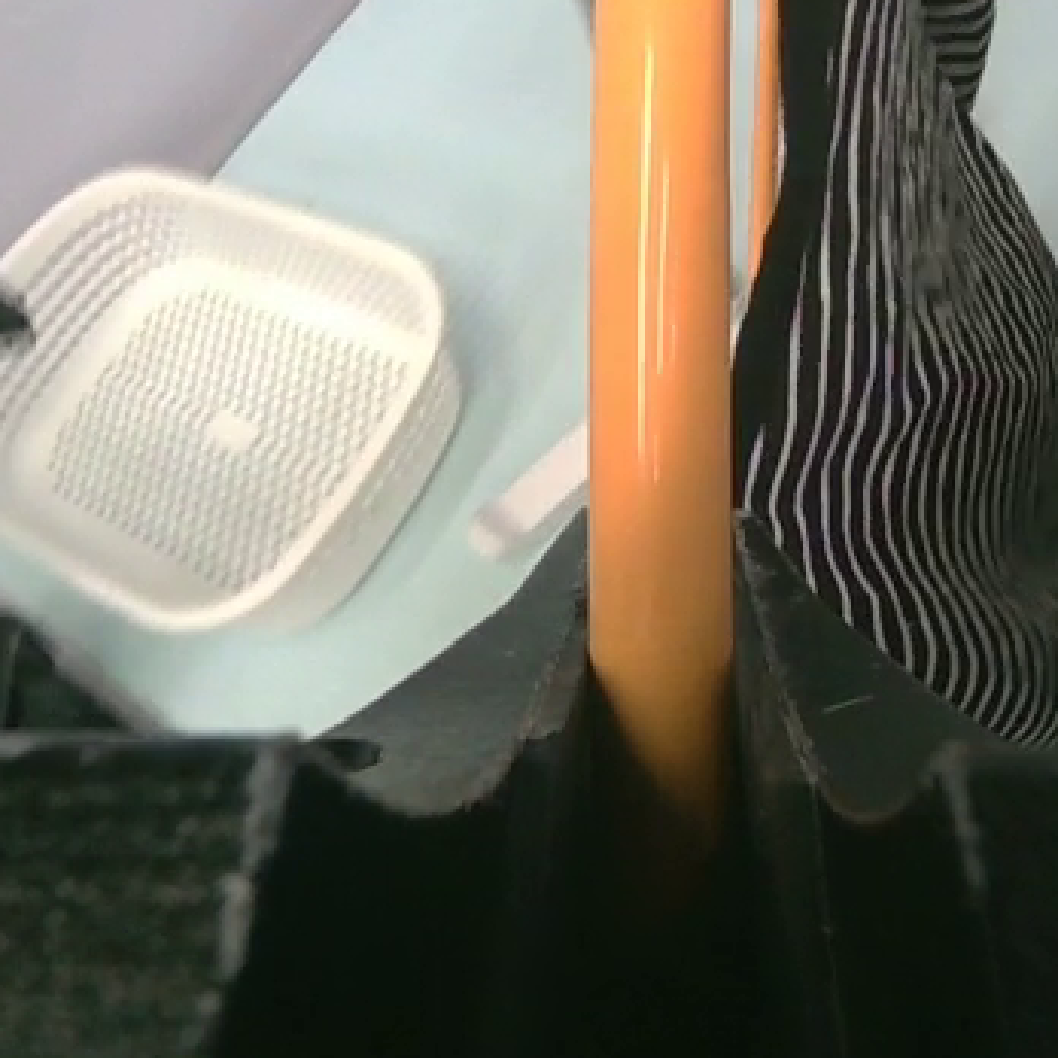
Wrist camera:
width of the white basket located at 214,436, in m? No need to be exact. 0.24 m
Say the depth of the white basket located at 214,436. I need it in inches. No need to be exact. 30 in
